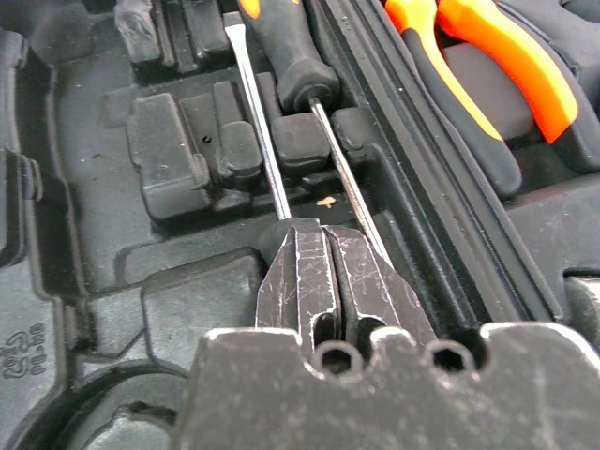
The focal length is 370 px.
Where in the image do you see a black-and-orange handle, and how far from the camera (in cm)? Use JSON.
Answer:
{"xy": [287, 42], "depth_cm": 14.7}

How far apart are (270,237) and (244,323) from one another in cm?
2.6

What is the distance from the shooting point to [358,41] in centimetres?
14.5

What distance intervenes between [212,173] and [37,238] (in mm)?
59

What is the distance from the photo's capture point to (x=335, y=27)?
14.8 cm

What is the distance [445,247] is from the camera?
0.365 feet

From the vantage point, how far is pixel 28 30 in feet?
0.53

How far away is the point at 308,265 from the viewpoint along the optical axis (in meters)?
0.07

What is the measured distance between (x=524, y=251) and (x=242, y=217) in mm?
91

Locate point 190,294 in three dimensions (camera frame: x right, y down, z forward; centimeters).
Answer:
(-3.0, 2.0, 10.7)

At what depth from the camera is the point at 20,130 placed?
0.13 m

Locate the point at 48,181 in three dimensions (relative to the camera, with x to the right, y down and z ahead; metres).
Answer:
(-0.088, -0.015, 0.130)

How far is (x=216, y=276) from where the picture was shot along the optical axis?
4.31 inches

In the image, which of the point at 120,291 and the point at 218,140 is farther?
the point at 218,140

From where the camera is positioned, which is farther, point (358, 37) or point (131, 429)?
point (358, 37)

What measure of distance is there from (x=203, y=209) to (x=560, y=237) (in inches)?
4.45

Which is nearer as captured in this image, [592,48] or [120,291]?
[120,291]

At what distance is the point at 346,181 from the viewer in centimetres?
12.7
